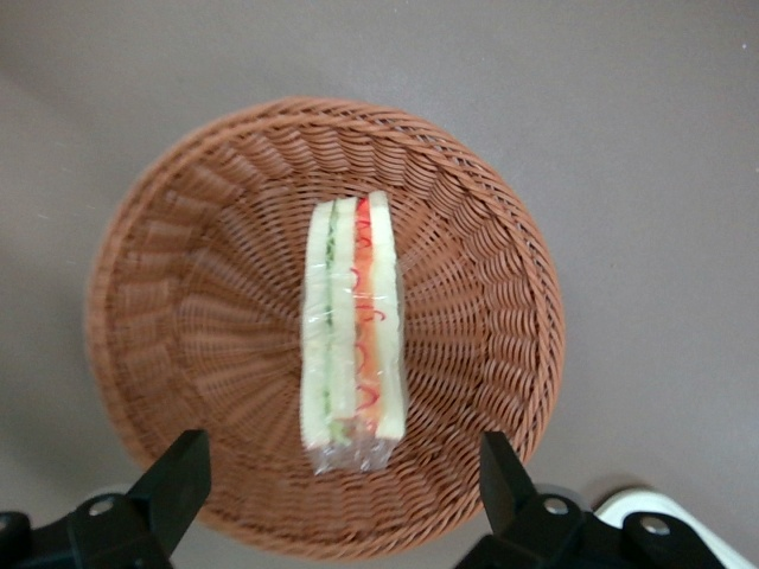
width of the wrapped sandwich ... 5.0 cm
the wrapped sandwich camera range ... 21.3 cm
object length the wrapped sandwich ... 15.0 cm
